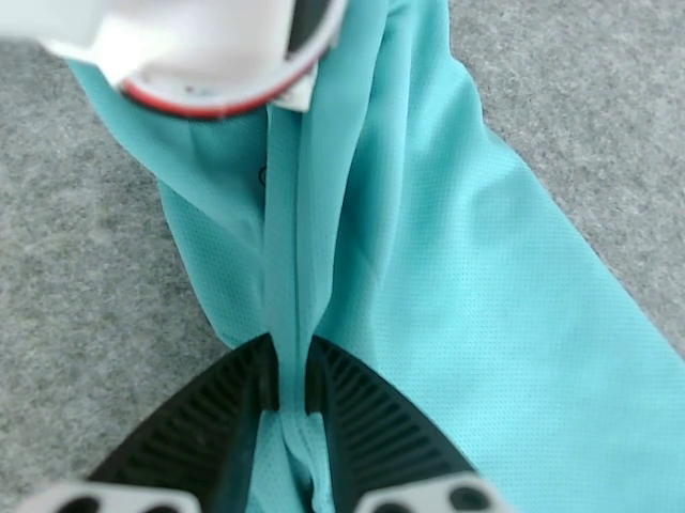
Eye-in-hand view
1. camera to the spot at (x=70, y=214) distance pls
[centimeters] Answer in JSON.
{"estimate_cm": 15.4}
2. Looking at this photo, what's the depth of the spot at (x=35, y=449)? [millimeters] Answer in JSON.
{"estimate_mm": 141}
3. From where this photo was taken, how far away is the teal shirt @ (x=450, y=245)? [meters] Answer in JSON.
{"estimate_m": 0.150}
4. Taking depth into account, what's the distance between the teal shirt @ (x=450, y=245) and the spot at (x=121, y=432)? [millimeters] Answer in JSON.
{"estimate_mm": 114}
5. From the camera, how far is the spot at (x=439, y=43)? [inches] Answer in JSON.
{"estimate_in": 6.3}
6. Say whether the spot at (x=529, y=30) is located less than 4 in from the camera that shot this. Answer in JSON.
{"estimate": false}
